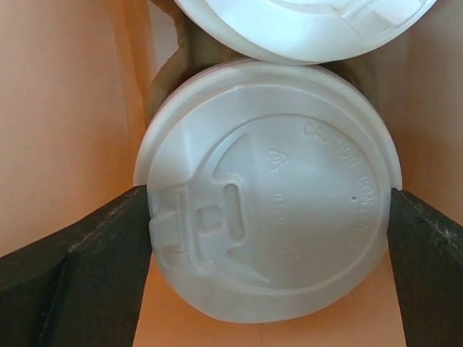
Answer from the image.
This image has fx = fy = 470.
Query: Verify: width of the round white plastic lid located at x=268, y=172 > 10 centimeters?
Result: nope
